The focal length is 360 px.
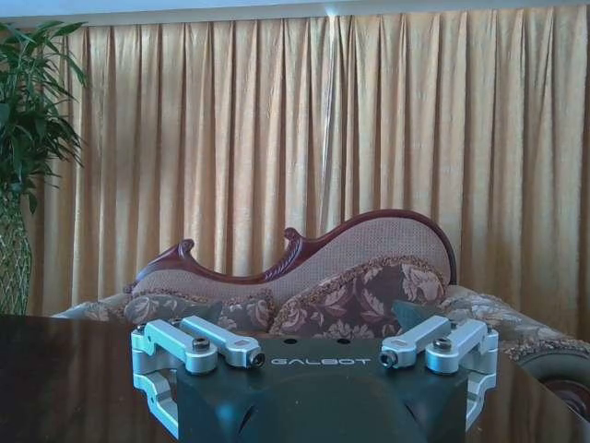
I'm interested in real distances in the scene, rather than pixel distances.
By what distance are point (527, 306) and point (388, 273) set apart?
131.4 cm

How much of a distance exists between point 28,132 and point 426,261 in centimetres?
206.2

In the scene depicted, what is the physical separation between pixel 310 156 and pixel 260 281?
3.090 feet

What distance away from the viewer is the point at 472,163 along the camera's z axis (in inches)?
90.44

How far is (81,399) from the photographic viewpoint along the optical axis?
423mm

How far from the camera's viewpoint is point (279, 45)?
241.0 centimetres

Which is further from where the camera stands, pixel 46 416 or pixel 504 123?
pixel 504 123

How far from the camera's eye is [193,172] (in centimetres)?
248.6

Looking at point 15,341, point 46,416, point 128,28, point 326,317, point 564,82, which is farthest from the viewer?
point 128,28

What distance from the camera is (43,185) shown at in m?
2.58

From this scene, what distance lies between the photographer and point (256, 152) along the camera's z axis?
2435mm

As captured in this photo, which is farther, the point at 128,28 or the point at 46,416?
the point at 128,28

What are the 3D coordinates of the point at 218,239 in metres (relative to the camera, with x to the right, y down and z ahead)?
(-0.501, 0.107, 2.472)

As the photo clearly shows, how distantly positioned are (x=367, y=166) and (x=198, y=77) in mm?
1309

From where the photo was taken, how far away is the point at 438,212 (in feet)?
7.68

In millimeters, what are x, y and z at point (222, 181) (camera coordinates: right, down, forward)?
(-466, -290, 2458)

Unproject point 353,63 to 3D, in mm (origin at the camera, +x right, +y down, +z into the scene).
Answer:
(412, -1063, 2378)

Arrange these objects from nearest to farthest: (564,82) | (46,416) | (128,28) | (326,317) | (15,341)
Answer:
1. (46,416)
2. (15,341)
3. (326,317)
4. (564,82)
5. (128,28)

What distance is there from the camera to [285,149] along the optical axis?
2.42 metres

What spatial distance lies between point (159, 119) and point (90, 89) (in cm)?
56.9

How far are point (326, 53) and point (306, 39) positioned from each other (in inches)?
6.71

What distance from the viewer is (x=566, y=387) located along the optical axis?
890 millimetres

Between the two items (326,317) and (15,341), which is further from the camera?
(326,317)
